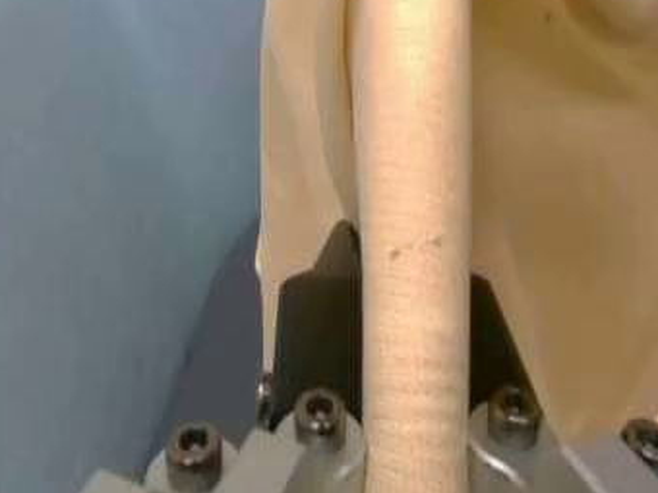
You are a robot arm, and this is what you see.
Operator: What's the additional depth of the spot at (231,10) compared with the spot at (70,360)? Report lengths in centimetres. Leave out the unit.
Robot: 9.2
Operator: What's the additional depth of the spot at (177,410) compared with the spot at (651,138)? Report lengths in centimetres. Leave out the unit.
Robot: 54.5
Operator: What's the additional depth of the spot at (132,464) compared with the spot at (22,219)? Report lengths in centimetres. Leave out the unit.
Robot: 10.1
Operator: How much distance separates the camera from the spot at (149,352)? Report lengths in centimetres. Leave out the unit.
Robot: 69.4
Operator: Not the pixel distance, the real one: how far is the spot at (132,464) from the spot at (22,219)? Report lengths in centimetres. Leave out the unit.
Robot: 22.7
